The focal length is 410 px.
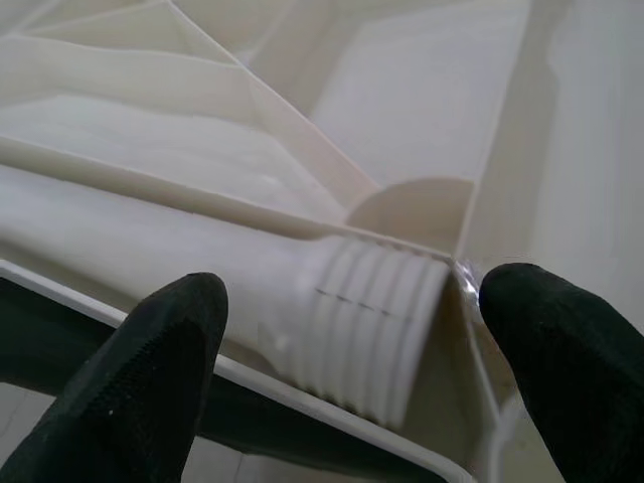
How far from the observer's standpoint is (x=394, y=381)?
3.73 inches

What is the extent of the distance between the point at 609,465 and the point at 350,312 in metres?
0.053

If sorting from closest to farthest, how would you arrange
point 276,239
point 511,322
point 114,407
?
point 114,407, point 511,322, point 276,239

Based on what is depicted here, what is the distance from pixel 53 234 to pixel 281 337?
3.47 inches

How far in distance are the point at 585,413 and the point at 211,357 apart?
0.070m

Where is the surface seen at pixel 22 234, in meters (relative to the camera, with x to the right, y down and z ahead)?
(-0.102, -0.002, 0.138)

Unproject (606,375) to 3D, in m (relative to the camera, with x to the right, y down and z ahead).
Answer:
(0.042, 0.020, 0.061)

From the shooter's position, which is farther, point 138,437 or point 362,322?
point 362,322

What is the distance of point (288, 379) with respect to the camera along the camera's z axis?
10.4cm

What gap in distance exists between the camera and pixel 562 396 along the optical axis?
7.0cm

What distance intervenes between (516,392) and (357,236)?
5.5 cm

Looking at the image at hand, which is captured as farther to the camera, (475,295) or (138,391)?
(475,295)

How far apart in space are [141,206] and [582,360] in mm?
127

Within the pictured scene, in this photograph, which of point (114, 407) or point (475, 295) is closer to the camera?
point (114, 407)

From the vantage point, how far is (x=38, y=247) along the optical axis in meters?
0.136

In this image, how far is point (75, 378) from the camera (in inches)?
2.40

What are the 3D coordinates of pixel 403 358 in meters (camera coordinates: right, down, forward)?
(0.018, 0.027, 0.094)

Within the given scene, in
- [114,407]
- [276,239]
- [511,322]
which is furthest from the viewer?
[276,239]

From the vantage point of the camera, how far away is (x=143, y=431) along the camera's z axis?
0.062m

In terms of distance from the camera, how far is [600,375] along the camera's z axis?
6.2 centimetres

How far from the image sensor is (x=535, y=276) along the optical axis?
0.085 m

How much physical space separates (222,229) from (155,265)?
22 millimetres

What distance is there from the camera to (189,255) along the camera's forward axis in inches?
4.66
